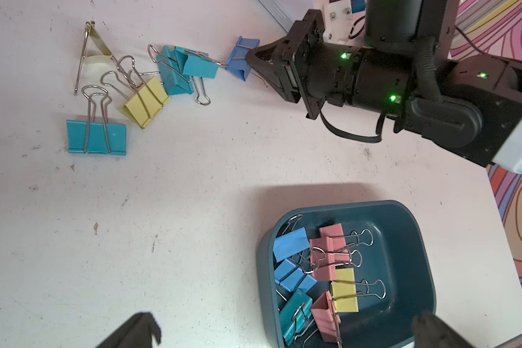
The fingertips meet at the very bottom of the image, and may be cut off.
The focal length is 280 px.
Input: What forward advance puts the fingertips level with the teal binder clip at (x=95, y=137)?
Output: ~20.7 centimetres
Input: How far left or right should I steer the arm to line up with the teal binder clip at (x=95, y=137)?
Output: 19.2 centimetres left
